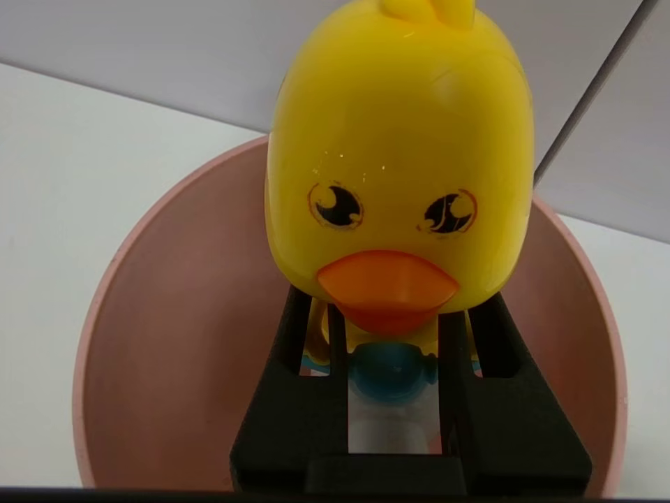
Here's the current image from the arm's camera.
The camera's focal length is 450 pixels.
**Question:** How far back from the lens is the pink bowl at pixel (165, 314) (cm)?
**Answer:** 16.8 centimeters

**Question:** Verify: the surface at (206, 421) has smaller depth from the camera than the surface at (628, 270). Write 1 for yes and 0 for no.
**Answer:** 1

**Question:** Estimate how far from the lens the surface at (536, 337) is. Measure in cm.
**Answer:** 16.7 centimeters

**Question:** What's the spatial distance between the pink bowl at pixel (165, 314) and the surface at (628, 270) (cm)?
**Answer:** 21.5 centimeters

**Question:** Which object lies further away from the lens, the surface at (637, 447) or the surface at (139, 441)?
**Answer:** the surface at (637, 447)

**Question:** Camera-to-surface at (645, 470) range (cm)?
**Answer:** 18.2 centimeters

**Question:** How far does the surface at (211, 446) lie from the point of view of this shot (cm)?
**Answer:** 16.9 centimeters

